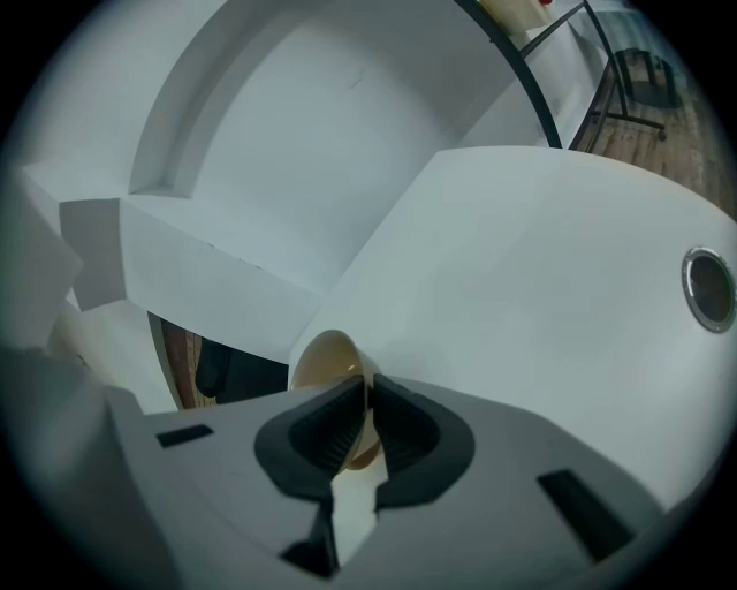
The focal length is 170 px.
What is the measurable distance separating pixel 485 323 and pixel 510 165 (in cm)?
22.9

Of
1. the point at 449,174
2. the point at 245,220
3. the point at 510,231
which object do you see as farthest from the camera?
the point at 245,220

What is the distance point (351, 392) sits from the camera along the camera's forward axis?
0.292ft

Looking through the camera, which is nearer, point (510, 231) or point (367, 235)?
point (510, 231)

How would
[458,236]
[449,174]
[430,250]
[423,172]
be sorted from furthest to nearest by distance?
[423,172]
[449,174]
[430,250]
[458,236]

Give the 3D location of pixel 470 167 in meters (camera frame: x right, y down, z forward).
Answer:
(0.177, -0.213, 0.236)

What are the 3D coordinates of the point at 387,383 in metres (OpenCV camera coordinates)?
(0.011, 0.053, 0.092)

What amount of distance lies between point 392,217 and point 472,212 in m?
0.21

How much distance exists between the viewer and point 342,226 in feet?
1.60

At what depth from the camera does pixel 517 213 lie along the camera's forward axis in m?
0.15

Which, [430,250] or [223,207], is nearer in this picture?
[430,250]

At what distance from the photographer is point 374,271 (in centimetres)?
34.9

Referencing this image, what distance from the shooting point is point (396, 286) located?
277 mm

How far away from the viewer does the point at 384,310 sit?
0.909ft

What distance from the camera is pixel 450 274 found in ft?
0.66

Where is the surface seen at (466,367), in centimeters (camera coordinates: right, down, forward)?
(9.4, 7.2, 14.4)

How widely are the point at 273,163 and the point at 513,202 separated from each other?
0.54 metres

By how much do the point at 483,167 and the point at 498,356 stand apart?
0.28 meters

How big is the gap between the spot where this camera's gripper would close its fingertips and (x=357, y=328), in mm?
211

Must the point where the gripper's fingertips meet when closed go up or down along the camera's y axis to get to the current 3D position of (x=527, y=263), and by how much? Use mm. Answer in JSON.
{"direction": "up", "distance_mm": 80}

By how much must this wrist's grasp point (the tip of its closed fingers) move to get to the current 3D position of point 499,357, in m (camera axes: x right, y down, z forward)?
(0.121, 0.005, 0.018)

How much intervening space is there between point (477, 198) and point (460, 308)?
0.534 ft

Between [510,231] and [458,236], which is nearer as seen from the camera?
[510,231]

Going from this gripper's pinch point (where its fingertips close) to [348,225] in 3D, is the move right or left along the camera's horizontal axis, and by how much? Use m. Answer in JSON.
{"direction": "left", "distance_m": 0.051}

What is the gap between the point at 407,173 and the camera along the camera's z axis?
49.5cm

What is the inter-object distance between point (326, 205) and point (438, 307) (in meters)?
0.42

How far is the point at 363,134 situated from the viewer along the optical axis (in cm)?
41.3
